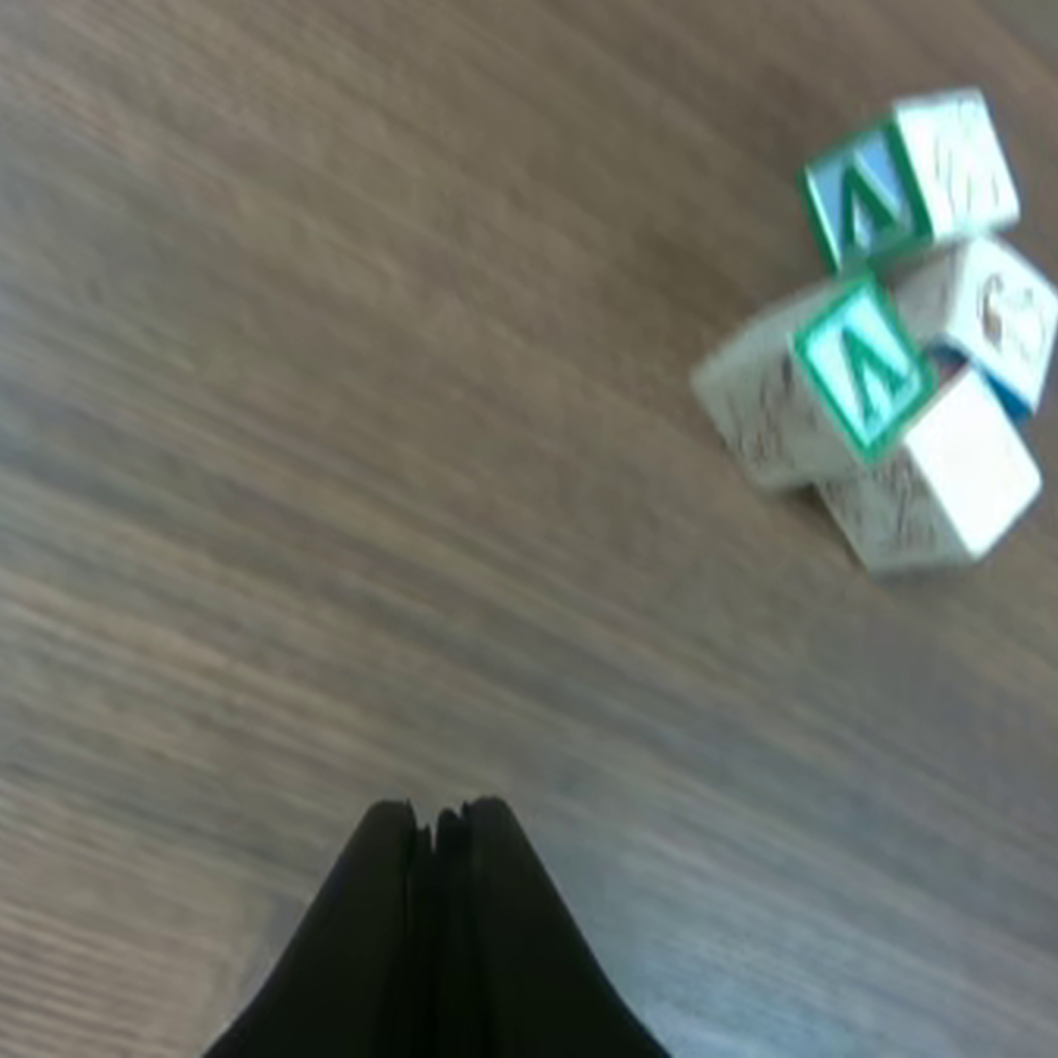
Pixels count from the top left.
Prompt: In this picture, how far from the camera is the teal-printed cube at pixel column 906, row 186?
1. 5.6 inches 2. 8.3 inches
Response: 2.

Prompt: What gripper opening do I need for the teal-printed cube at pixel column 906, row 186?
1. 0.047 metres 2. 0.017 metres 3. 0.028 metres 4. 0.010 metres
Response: 3.

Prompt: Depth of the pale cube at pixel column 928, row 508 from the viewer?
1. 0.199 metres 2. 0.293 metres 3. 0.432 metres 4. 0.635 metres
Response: 1.

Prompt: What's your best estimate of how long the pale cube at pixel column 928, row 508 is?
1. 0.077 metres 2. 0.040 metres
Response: 2.

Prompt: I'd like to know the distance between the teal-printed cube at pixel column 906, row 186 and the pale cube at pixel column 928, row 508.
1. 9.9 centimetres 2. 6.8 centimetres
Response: 2.

